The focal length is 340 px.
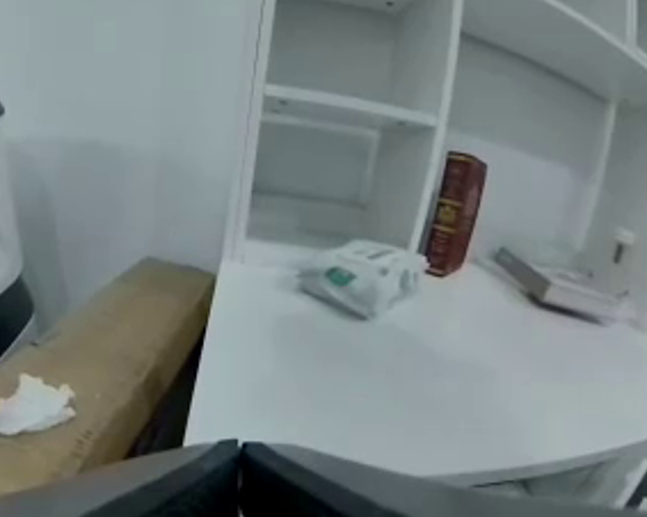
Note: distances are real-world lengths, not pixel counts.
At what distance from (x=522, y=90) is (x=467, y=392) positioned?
2.608 feet

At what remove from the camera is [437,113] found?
0.51m

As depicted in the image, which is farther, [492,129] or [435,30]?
[492,129]

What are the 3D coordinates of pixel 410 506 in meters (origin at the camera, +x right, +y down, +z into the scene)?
(0.021, 0.053, 0.066)

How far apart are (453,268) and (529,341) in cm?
27.6

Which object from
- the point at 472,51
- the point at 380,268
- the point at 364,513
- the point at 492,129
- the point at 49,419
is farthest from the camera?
the point at 492,129

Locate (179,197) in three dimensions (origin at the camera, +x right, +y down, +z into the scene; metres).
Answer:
(-0.314, -0.138, 0.712)

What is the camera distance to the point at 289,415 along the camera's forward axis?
0.23 m

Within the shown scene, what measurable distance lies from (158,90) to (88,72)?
0.17 m

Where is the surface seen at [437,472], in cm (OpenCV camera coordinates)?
(8.1, 13.9, 21.0)

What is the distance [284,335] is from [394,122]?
0.39 metres

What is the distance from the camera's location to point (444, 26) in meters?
0.49

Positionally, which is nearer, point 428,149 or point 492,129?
point 428,149

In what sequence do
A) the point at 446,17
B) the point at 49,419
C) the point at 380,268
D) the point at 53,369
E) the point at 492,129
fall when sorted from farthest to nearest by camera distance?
the point at 492,129 → the point at 446,17 → the point at 380,268 → the point at 53,369 → the point at 49,419

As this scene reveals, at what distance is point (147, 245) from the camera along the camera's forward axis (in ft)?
2.39

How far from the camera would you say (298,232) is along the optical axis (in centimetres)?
76.2

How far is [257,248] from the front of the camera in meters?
0.58

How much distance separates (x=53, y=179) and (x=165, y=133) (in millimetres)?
297

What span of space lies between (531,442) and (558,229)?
0.86 meters

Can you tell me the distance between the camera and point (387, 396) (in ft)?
0.92

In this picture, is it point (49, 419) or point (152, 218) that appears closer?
point (49, 419)

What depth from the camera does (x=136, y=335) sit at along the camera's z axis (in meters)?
0.40

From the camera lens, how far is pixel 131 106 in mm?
631
